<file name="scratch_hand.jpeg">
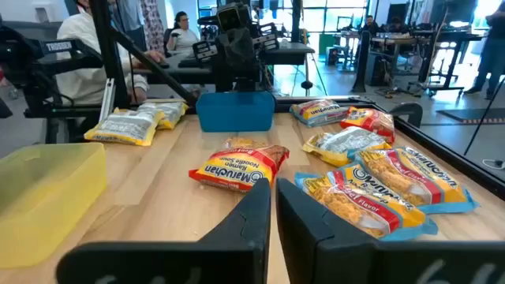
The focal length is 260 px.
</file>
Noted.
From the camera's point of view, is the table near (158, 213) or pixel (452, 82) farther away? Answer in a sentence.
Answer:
Comparing how far pixel (452, 82) and the table near (158, 213) are from the camera, the farther is pixel (452, 82).
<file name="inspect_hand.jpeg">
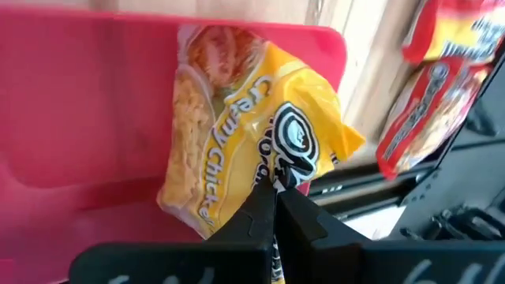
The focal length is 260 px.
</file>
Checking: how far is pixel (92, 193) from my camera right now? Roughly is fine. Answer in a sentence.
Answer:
In camera coordinates, pixel (92, 193) has a depth of 18 centimeters.
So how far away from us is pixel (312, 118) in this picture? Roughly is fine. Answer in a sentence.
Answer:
Looking through the camera, pixel (312, 118) is about 10 centimeters away.
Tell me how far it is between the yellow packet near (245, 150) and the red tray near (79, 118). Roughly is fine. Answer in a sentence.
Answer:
The direct distance between the yellow packet near (245, 150) and the red tray near (79, 118) works out to 11 centimeters.
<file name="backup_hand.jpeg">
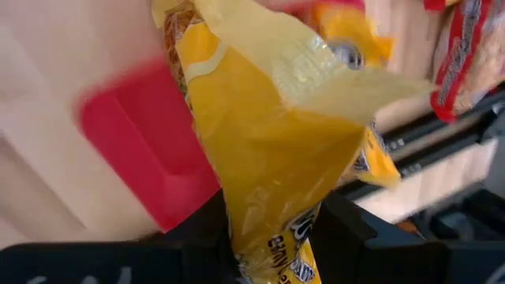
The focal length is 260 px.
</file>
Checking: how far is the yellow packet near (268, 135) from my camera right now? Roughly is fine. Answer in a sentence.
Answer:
The yellow packet near (268, 135) lies at roughly 6 centimeters from the camera.
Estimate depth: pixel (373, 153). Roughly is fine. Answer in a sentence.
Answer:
From where the picture was taken, pixel (373, 153) is about 17 centimeters away.
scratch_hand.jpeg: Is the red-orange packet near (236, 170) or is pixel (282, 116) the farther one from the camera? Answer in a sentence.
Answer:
Measured from the camera, the farther of the red-orange packet near (236, 170) and pixel (282, 116) is pixel (282, 116).
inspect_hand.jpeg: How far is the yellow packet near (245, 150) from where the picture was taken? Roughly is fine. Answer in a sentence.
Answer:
The range from the camera to the yellow packet near (245, 150) is 11 centimeters.
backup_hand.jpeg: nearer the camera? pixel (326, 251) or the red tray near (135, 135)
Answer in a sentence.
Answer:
When pixel (326, 251) and the red tray near (135, 135) are compared by distance to the camera, the closer is pixel (326, 251).
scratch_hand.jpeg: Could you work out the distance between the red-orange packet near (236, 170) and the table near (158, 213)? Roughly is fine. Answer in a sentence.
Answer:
The real-world distance between the red-orange packet near (236, 170) and the table near (158, 213) is approximately 12 centimeters.
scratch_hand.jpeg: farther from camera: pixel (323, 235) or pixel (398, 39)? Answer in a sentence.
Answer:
Of pixel (323, 235) and pixel (398, 39), the more distant from the viewpoint is pixel (398, 39).
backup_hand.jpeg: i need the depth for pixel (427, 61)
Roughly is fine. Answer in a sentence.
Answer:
The range from the camera to pixel (427, 61) is 28 centimeters.
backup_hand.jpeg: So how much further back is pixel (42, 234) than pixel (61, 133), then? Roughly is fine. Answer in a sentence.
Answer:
Behind pixel (61, 133), at a greater camera distance, sits pixel (42, 234), by 3 centimeters.
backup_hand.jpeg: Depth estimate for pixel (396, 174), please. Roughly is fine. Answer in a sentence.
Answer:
The depth of pixel (396, 174) is 18 centimeters.
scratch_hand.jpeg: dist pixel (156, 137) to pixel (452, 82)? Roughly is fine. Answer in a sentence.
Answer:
Pixel (452, 82) lies at a distance from pixel (156, 137) of about 510 centimeters.
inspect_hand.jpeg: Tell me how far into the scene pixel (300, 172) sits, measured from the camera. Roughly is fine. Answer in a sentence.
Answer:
The estimated depth of pixel (300, 172) from the camera is 9 centimeters.
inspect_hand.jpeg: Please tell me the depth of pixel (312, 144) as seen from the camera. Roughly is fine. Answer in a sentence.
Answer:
From where the picture was taken, pixel (312, 144) is about 10 centimeters away.
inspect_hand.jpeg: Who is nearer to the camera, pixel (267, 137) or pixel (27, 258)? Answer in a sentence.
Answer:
Measured from the camera, the closer of pixel (267, 137) and pixel (27, 258) is pixel (267, 137).
